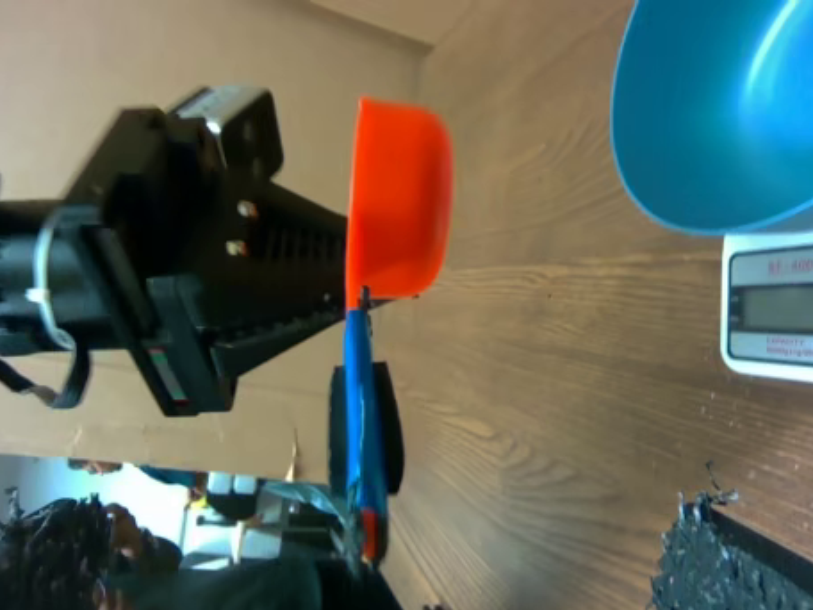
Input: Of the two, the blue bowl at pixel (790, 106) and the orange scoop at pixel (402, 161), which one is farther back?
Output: The blue bowl
